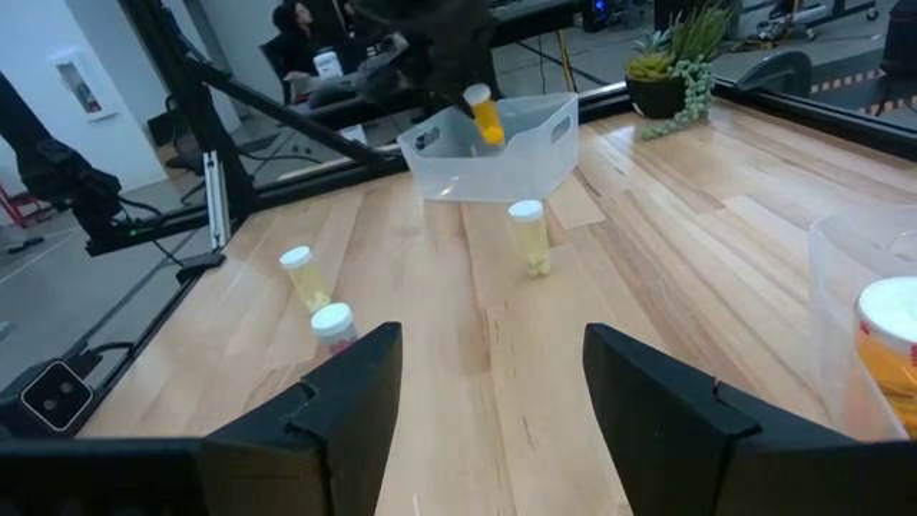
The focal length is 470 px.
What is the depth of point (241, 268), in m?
0.562
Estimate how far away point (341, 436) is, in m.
0.063
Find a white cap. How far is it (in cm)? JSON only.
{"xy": [333, 317], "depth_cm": 29.7}
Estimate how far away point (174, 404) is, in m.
0.362
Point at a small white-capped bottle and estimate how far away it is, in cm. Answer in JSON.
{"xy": [526, 212], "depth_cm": 35.7}
